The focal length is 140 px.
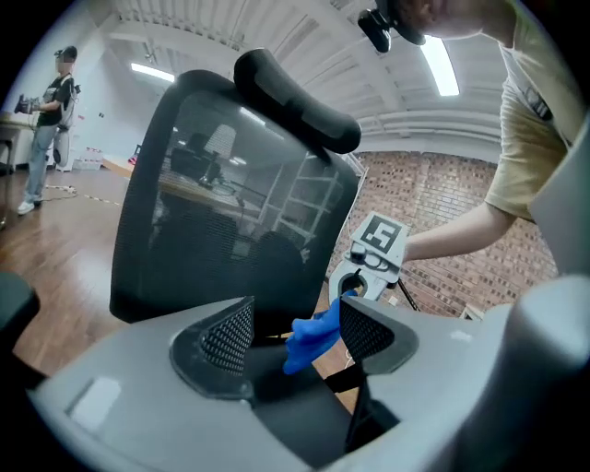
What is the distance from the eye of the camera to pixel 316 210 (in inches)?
12.68

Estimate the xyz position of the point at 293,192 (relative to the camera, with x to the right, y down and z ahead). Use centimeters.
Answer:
(-0.8, -8.5, 28.4)

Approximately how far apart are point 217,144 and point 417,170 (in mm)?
2300

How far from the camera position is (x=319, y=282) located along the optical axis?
35.4cm

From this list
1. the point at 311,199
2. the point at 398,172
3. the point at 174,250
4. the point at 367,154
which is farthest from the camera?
the point at 367,154

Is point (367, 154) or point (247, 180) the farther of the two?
point (367, 154)

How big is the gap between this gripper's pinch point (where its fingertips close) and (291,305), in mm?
238

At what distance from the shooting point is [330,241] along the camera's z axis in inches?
14.06

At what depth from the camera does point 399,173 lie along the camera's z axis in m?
1.66

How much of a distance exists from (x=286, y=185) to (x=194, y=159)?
17.1 centimetres

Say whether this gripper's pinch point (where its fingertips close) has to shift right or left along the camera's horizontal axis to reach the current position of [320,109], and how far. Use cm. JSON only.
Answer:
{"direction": "right", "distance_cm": 4.5}

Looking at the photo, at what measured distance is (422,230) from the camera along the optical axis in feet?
4.32

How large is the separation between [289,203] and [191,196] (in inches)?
7.06

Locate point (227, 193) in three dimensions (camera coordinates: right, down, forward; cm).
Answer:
(-11.5, -6.5, 21.0)

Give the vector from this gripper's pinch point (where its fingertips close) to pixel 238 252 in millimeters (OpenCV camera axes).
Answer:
(-110, -20, 118)

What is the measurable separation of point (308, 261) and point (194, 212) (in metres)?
0.25

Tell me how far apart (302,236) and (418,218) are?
1828mm

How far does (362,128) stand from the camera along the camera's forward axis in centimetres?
192.4

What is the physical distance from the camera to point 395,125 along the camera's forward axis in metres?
1.45

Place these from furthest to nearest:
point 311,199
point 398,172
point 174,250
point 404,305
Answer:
point 398,172
point 404,305
point 311,199
point 174,250

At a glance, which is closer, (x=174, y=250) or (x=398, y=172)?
(x=174, y=250)

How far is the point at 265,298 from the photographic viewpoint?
0.879ft

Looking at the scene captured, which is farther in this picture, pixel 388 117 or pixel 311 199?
pixel 388 117

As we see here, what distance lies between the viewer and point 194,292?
188 millimetres

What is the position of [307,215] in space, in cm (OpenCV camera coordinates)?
(2.3, -3.9, 30.9)

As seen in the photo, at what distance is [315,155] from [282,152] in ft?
0.30

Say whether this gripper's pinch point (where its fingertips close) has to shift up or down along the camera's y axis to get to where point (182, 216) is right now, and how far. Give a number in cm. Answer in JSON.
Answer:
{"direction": "up", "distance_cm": 7.8}
